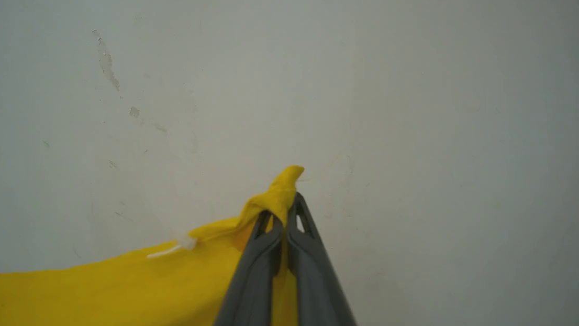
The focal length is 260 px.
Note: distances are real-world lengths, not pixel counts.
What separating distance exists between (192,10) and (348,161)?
0.317 m

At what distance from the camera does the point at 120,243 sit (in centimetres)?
45.7

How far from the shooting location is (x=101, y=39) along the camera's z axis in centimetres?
38.5

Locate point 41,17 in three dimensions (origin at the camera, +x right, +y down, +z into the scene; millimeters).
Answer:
(-393, -232, 385)

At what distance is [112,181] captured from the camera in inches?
16.88

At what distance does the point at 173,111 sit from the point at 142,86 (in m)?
0.061

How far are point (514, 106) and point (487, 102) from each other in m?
0.040

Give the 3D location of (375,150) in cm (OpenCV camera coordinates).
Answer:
(12.7, -1.9, 38.5)

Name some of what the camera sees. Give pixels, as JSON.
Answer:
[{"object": "garment", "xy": [109, 298]}]

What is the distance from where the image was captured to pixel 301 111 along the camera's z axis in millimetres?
381

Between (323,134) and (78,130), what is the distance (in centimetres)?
40.2

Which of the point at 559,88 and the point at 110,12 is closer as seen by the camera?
the point at 559,88

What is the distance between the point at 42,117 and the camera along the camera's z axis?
0.417 m

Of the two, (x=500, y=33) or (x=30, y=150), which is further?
(x=30, y=150)

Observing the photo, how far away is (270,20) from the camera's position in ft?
1.185

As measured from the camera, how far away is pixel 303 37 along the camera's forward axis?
362 millimetres

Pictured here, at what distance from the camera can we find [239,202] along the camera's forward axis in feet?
1.375

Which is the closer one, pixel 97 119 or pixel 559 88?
pixel 559 88
